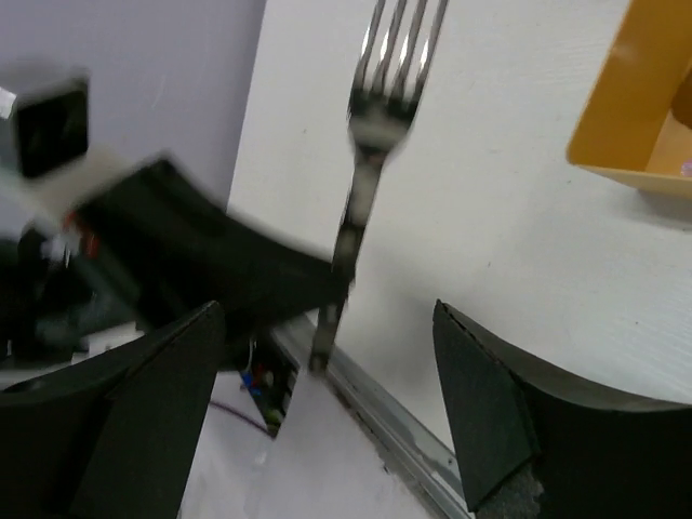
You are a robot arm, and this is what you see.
Say the depth of pixel <467, 169>. In inches, please.
=> I'd estimate 12.5 in.
Estimate the camera's range to pixel <520, 255>. In inches, please.
=> Roughly 10.8 in from the viewpoint.
Could you tell me how far apart pixel <609, 68> and pixel <346, 159> really are (inches)?
=> ~12.0 in
Distance from camera: which is greater, pixel <346, 159> or pixel <269, 387>?
=> Pixel <269, 387> is farther.
